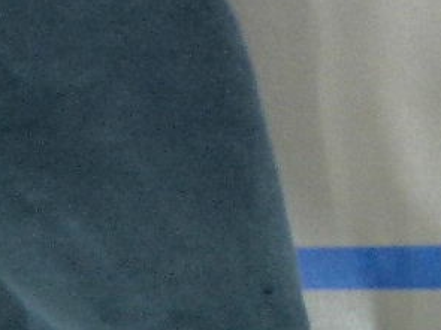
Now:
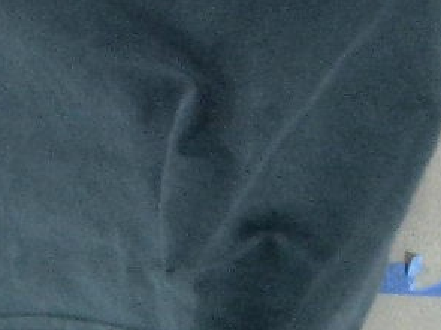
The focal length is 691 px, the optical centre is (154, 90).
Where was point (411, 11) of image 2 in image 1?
out of view
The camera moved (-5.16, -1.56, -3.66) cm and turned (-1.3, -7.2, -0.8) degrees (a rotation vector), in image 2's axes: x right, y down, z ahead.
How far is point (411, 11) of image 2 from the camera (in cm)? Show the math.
In image 1: out of view, so can't triangulate
Estimated depth ≈ 17.1 cm
